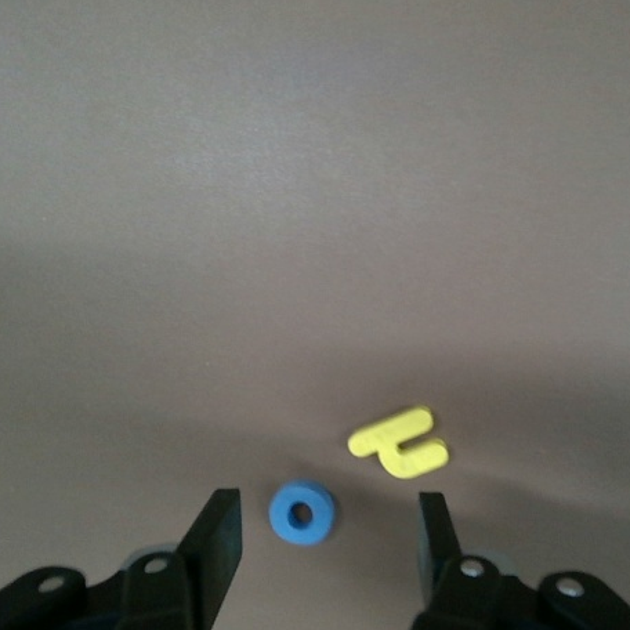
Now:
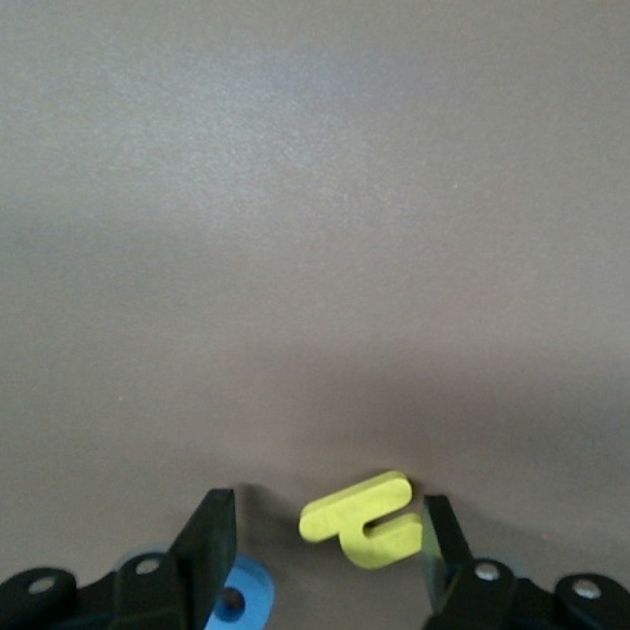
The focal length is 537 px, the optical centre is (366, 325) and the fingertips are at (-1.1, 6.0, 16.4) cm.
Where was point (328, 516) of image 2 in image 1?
[369, 438]
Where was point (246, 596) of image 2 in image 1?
[312, 507]
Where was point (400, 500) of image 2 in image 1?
[424, 426]
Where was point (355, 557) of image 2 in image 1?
[391, 469]
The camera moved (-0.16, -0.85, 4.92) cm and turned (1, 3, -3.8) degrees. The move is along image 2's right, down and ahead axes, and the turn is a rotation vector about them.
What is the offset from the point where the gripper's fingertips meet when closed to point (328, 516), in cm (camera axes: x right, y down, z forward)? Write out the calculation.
In image 1: (369, 438)
Lens distortion: small
With the camera's turn undone = (369, 438) rotated by (-1, -3, 3.8) degrees = (333, 447)
Shift in y = 447 - 516 = -69 px
Pixels from centre = 447 - 325 = 122 px
Depth = (focal length * move down - pixels from centre * move ahead) / shift = (537 * (-0.85) - 122 * 4.92) / (-69) = (-456.45 - 600.24) / (-69) = -1056.69 / (-69) = 15.3 cm
Right of the camera = (x - centre x) * depth / focal length = (328 - 366) * 15.3 / 537 = -1.1 cm
Down from the camera = (y - centre y) * depth / focal length = (516 - 325) * 15.3 / 537 = 5.4 cm
Offset = (right, down, depth) - fingertips = (-1.1, 5.4, 15.3) - (-1.1, 6.0, 16.4) = (0.0, -0.6, -1.1) cm
Would the fingertips close on that exact spot? yes
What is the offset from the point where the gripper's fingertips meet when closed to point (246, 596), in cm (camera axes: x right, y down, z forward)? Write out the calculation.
In image 1: (312, 507)
Lens distortion: small
With the camera's turn undone = (312, 507) rotated by (-1, -3, 3.8) degrees = (271, 514)
Shift in y = 514 - 596 = -82 px
Pixels from centre = 514 - 325 = 189 px
Depth = (focal length * move down - pixels from centre * move ahead) / shift = (537 * (-0.85) - 189 * 4.92) / (-82) = (-456.45 - 929.88) / (-82) = -1386.33 / (-82) = 16.9 cm
Right of the camera = (x - centre x) * depth / focal length = (246 - 366) * 16.9 / 537 = -3.8 cm
Down from the camera = (y - centre y) * depth / focal length = (596 - 325) * 16.9 / 537 = 8.5 cm
Offset = (right, down, depth) - fingertips = (-3.8, 8.5, 16.9) - (-1.1, 6.0, 16.4) = (-2.7, 2.5, 0.5) cm
Would the fingertips close on that exact spot? no
